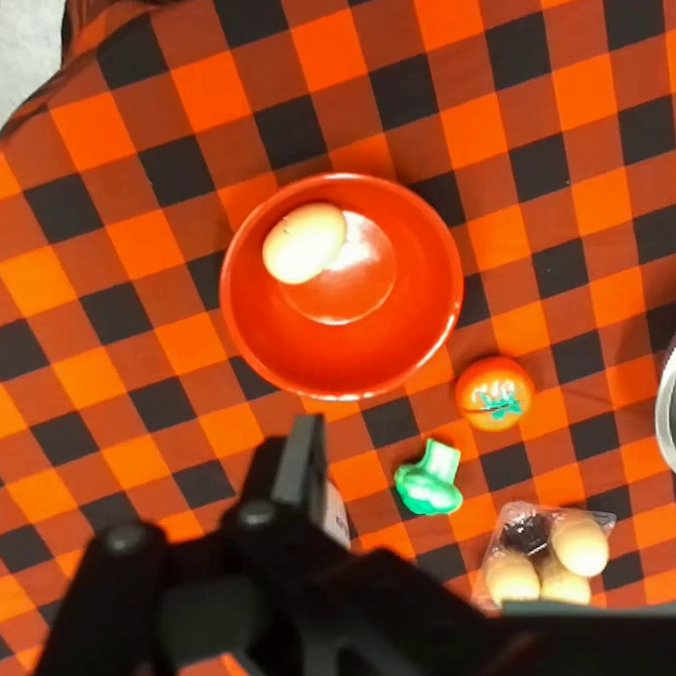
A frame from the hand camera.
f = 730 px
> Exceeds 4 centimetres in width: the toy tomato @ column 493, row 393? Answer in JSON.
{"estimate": true}
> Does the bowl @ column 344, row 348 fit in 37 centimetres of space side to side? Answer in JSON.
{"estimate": true}
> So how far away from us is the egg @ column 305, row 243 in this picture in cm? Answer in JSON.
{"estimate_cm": 49.1}
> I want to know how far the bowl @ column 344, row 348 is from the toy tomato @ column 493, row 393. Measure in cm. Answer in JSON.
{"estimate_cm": 11.9}
